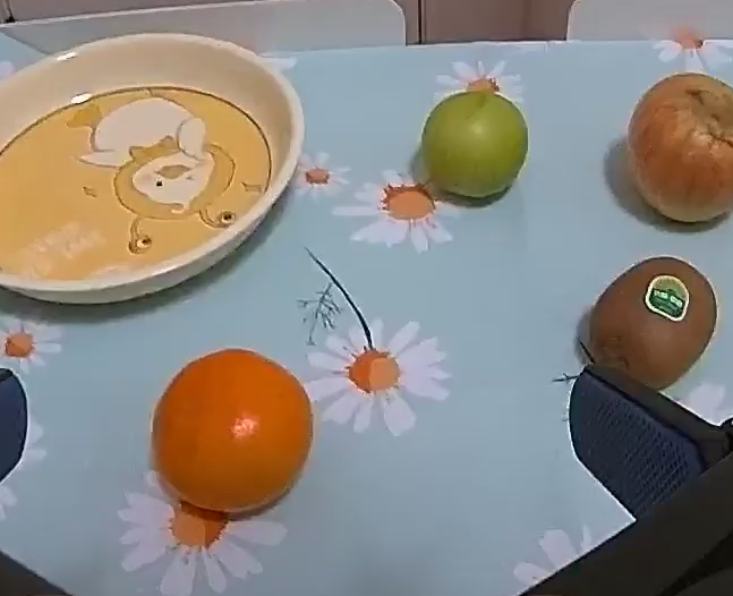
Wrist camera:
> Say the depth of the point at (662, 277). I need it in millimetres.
The point at (662, 277) sits about 338 millimetres away.
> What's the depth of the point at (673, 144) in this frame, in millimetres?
Around 370 millimetres.
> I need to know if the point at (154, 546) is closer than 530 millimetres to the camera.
yes
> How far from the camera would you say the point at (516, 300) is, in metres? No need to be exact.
Maybe 0.38 metres.
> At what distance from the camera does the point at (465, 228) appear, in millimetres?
I'd say 413 millimetres.
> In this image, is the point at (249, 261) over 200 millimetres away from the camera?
yes
